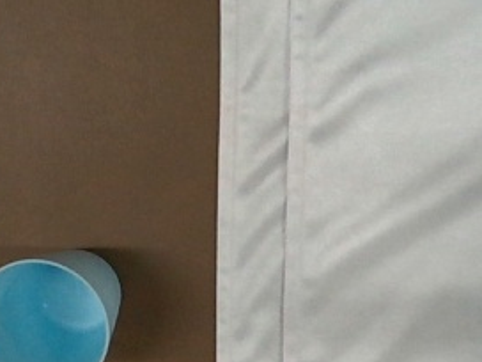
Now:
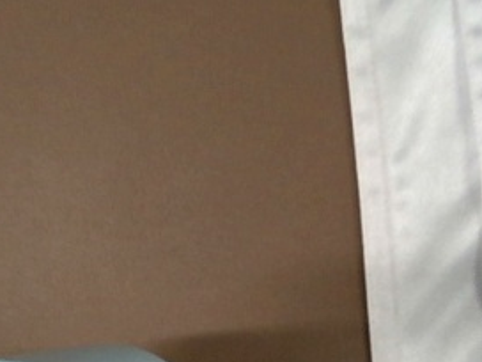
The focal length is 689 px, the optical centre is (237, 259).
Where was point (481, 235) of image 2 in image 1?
[286, 141]
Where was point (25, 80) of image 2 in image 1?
[23, 14]
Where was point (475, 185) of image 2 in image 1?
[286, 112]
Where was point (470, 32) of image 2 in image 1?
[295, 18]
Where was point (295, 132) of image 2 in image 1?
[185, 66]
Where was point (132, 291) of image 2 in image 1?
[81, 153]
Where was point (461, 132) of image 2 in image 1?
[283, 78]
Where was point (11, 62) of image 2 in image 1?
[14, 1]
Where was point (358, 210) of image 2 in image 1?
[218, 118]
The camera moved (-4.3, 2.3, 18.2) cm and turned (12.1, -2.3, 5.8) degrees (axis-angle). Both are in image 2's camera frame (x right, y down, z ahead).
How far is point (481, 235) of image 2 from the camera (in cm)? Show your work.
In image 1: (286, 141)
Lens distortion: small
With the camera's turn undone = (286, 141) rotated by (-12.1, 2.3, -5.8) degrees = (308, 282)
Parallax in x = 308 - 481 = -173 px
Pixels from centre = 308 - 237 = 71 px
Depth = (focal length × move right - pixels from centre × move ahead) / parallax = (689 × (-4.3) - 71 × 18.2) / (-173) = (-2962.7 - 1292.2) / (-173) = -4254.9 / (-173) = 24.6 cm
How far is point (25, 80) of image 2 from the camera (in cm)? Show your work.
In image 1: (23, 14)
Lens distortion: small
With the camera's turn undone = (23, 14) rotated by (-12.1, 2.3, -5.8) degrees = (47, 190)
Parallax in y = 190 - 80 = 110 px
Pixels from centre = 190 - 259 = -69 px
Depth = (focal length × move down - pixels from centre × move ahead) / parallax = (689 × 2.3 - (-69) × 18.2) / 110 = (1584.7 - (-1255.8)) / 110 = 2840.5 / 110 = 25.8 cm
